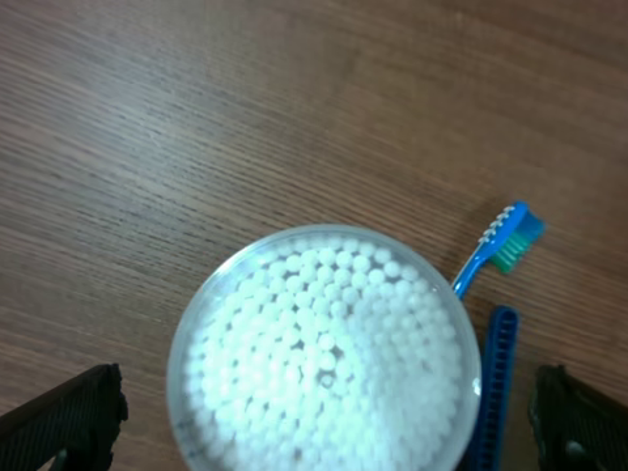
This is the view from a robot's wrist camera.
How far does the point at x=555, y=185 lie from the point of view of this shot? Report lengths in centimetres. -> Looks like 19.9 cm.
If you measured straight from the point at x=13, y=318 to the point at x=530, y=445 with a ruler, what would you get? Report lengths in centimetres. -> approx 24.3 cm
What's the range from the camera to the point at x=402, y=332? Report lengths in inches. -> Maybe 4.6 in.
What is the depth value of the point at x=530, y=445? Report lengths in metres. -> I'd estimate 0.195 m.
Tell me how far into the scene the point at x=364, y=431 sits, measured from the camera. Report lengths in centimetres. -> About 11.6 cm.
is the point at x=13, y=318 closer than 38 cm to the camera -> Yes
